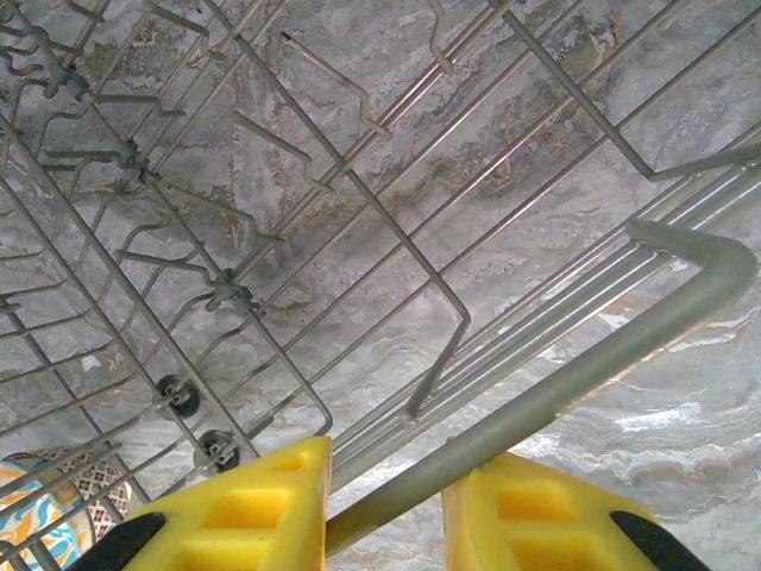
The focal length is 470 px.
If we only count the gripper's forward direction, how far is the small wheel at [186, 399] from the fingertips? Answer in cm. 22.4 cm
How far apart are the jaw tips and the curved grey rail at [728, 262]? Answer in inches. 2.7 in
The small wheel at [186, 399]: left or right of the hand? left
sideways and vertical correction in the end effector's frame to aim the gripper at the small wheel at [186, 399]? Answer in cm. 15.5 cm left / 16.5 cm down
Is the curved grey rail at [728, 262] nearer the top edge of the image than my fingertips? yes
